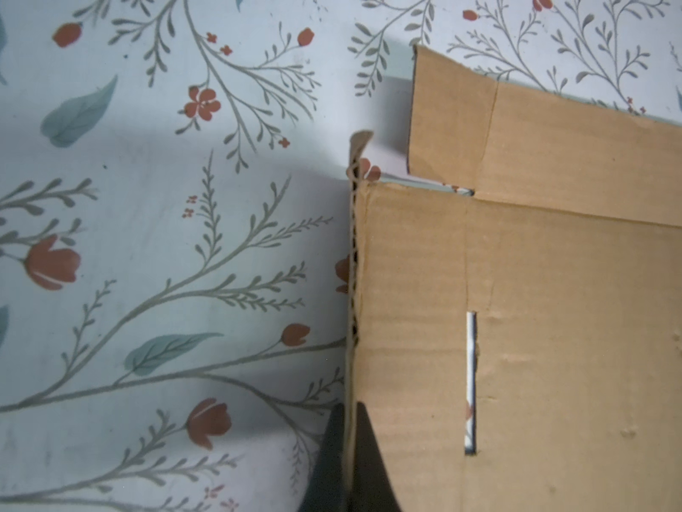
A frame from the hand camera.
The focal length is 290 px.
(1) Guess how far the paper box located at <602, 310> is from the lens.
Solution: It's 14.6 cm away.
(2) Guess how far the spot at pixel <409, 262> is from the lens.
Solution: It's 12.7 cm away.
(3) Guess how far the spot at pixel <506, 473> is from the lens.
Solution: It's 12.7 cm away.
(4) Guess how far the spot at pixel <174, 345> is from the lens.
Solution: It's 10.6 cm away.
(5) Guess how far the spot at pixel <633, 428> is from the lens.
Solution: It's 14.4 cm away.
(6) Guess how far the spot at pixel <405, 260> is from the lens.
Solution: It's 12.6 cm away.
(7) From the camera, how far is the spot at pixel <453, 261>?
Solution: That's 13.1 cm.
(8) Estimate how far from the lens the spot at pixel <177, 65> is.
Solution: Maybe 11.4 cm.
